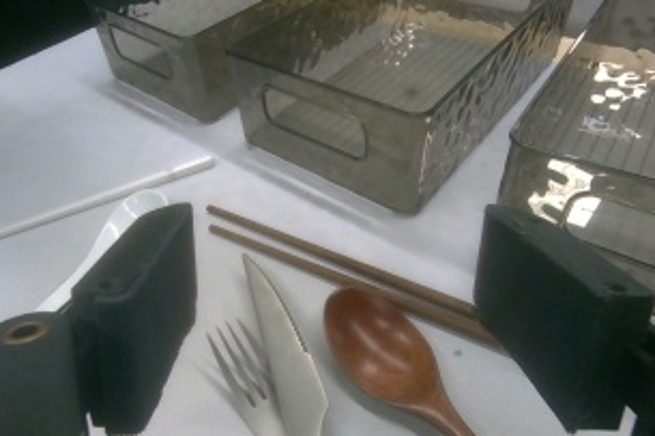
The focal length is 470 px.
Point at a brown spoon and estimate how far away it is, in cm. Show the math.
Location: (381, 346)
Edge pixels: (387, 401), (433, 355)
Size in pixels = √((433 − 387)² + (401 − 355)²) = 65 px
True size ≈ 3.0 cm
Distance from the camera = focal length × true size / size in pixels = 470 × 3.0 / 65 = 21.7 cm
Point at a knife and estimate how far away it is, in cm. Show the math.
Location: (299, 389)
Edge pixels: (269, 360), (306, 350)
Size in pixels = √((306 − 269)² + (360 − 350)²) = 38 px
True size ≈ 1.8 cm
Distance from the camera = focal length × true size / size in pixels = 470 × 1.8 / 38 = 22.3 cm
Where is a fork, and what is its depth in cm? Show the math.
Location: (248, 379)
Edge pixels: (232, 399), (271, 383)
Size in pixels = √((271 − 232)² + (399 − 383)²) = 42 px
True size ≈ 2.0 cm
Distance from the camera = focal length × true size / size in pixels = 470 × 2.0 / 42 = 22.4 cm
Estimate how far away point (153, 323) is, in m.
0.075
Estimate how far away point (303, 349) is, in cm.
21.8
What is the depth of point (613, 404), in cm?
6.9
